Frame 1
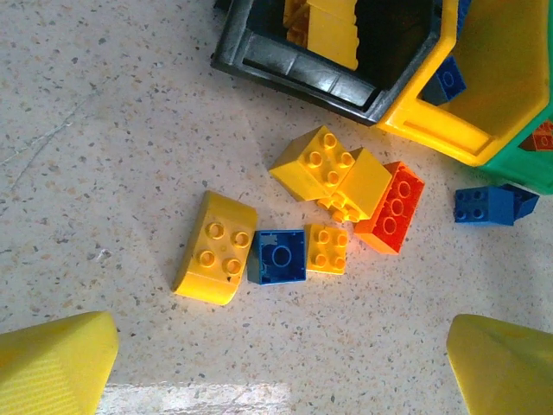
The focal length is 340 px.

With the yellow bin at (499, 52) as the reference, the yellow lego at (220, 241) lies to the left in the picture.
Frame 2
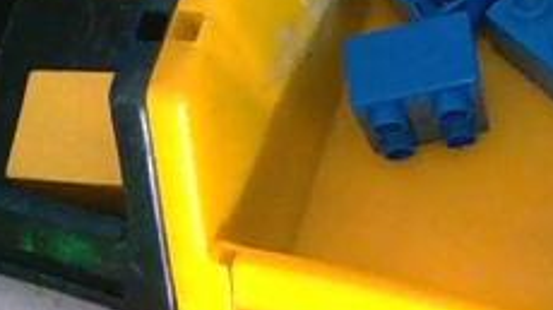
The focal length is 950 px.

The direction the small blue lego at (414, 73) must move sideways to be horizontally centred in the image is left.
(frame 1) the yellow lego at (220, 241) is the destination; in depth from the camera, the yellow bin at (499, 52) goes closer
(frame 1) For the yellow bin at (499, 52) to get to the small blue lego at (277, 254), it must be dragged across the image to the left.
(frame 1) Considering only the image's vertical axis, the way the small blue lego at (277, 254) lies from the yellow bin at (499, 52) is down.
